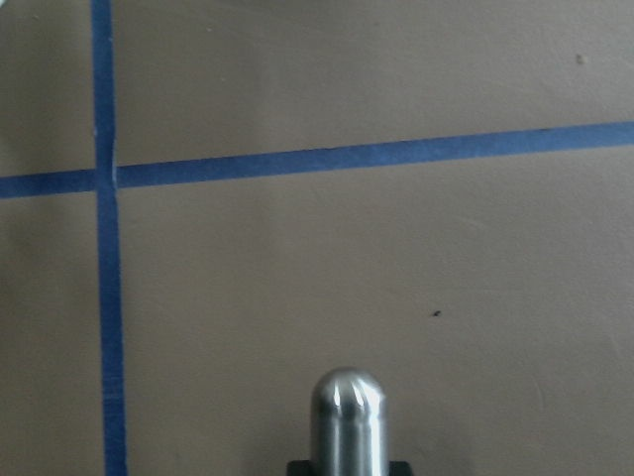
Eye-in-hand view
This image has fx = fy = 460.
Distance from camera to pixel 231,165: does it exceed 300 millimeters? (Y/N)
N

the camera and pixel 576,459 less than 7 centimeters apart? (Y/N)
N

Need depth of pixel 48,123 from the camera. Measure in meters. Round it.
The depth is 0.21 meters.

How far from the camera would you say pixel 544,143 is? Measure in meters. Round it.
0.18 meters, roughly.

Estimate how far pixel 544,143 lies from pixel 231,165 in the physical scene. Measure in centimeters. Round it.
~13 centimeters

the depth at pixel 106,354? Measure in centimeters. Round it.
That's 19 centimeters.

